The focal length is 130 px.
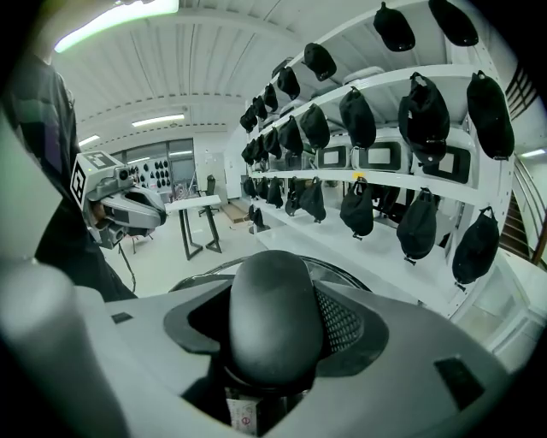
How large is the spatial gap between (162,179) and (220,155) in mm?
2076

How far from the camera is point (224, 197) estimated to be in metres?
4.227

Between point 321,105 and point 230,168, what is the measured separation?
4.040m

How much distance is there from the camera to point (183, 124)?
3062mm

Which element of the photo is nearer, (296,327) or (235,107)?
(296,327)

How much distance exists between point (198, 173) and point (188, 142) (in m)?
1.137

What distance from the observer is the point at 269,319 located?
7.1 centimetres

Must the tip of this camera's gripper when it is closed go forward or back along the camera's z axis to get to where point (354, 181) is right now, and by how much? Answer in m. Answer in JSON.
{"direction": "forward", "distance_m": 0.409}

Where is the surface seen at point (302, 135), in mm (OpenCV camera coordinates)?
(231, -648, 884)

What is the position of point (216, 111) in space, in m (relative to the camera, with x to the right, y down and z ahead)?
(-1.566, -3.026, 2.836)

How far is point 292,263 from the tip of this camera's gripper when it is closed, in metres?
0.029

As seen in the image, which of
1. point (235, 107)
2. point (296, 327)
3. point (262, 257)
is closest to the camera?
point (296, 327)

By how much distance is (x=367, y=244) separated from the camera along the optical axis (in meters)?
0.649

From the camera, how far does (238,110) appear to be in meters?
2.988

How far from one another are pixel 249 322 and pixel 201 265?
175.6 centimetres

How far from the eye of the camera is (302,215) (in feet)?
3.713

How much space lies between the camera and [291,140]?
2.383 ft

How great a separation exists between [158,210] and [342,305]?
0.238 metres

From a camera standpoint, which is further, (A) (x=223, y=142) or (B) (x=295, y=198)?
(A) (x=223, y=142)

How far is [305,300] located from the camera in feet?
0.270

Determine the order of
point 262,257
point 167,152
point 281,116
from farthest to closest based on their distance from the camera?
point 167,152 > point 281,116 > point 262,257

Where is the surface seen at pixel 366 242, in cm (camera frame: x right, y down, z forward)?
(56.2, 14.0, 66.7)

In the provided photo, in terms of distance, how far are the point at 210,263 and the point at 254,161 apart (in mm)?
1398

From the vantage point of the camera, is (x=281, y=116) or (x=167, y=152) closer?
(x=281, y=116)

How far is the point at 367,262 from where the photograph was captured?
1.771 feet

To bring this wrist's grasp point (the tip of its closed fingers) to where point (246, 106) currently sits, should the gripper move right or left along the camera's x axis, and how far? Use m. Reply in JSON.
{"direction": "left", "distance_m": 0.317}

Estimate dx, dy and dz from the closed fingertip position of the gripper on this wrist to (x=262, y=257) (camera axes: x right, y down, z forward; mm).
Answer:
(-2, -19, 6)
